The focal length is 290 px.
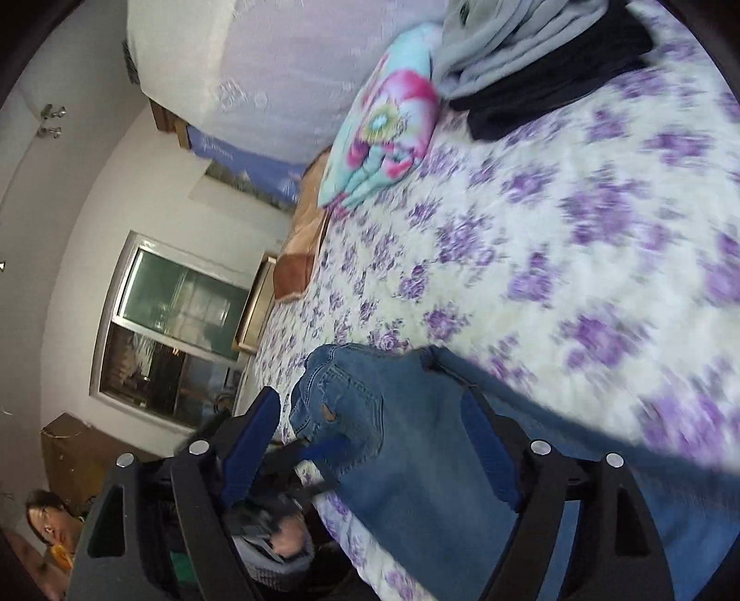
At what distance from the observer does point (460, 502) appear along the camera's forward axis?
6.35 inches

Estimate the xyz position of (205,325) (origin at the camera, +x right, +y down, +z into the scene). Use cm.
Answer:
(-115.4, 7.2, 172.9)

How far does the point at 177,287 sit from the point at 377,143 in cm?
180.0

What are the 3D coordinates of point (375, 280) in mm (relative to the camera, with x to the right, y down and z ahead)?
(6, -51, 421)

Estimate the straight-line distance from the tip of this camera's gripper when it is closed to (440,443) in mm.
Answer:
115

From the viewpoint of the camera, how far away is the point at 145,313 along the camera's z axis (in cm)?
152.3

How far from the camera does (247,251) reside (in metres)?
1.725

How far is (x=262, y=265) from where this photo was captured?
1723 millimetres

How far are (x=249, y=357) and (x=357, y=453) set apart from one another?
182.1 centimetres

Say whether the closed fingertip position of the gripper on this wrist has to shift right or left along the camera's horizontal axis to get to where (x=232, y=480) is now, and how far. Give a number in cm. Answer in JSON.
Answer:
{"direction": "left", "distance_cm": 4.2}

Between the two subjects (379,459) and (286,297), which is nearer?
(379,459)

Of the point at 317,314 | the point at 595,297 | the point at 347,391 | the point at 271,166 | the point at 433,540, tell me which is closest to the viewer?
the point at 595,297

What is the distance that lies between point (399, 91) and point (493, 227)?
34.2 centimetres

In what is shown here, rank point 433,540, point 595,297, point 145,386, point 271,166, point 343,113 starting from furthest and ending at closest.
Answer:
1. point 145,386
2. point 271,166
3. point 343,113
4. point 433,540
5. point 595,297

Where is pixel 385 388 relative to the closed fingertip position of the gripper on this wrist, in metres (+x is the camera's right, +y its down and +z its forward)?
(0.013, 0.038, 0.155)

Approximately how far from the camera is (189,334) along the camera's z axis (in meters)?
1.686

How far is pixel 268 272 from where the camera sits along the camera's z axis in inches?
68.25

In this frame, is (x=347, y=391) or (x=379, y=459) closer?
(x=379, y=459)

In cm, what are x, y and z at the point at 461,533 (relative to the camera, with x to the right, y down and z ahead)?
(6.1, 14.8, 14.4)

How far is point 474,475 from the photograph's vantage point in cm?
16.4

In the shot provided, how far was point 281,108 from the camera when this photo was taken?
799 millimetres

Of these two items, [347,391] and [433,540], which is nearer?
[433,540]

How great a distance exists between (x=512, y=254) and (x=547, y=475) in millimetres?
210

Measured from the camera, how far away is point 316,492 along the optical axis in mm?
217

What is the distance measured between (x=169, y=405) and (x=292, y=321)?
1.718 meters

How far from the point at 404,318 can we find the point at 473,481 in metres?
0.211

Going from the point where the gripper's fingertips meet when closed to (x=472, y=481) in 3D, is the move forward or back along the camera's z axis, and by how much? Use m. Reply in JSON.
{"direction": "forward", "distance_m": 0.034}
